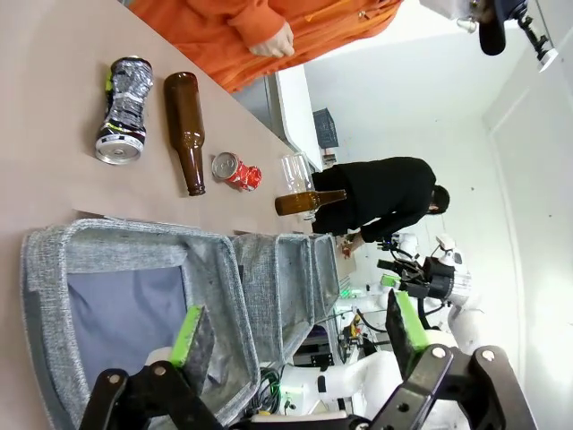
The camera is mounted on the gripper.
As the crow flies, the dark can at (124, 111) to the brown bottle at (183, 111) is 14.3 cm.
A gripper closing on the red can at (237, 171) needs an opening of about 5.5 cm.
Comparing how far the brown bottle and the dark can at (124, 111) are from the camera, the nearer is the dark can.
